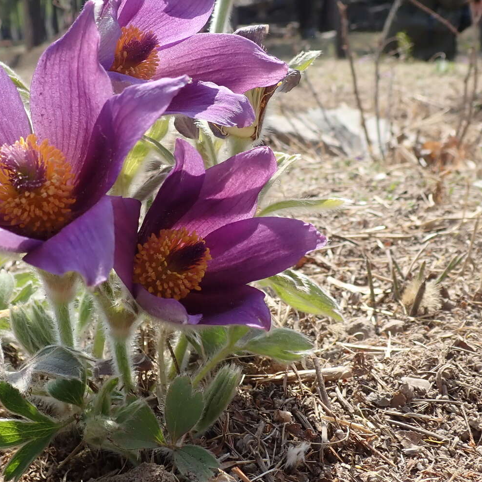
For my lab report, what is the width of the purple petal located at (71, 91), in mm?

It's about 16 millimeters across.

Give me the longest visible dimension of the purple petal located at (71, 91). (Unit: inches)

1.5 inches.

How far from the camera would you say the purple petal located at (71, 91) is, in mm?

Estimated at 188 millimeters.

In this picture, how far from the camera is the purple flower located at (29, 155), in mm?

About 187 millimeters.

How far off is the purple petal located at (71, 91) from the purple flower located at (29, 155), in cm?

approx 1.5 centimeters

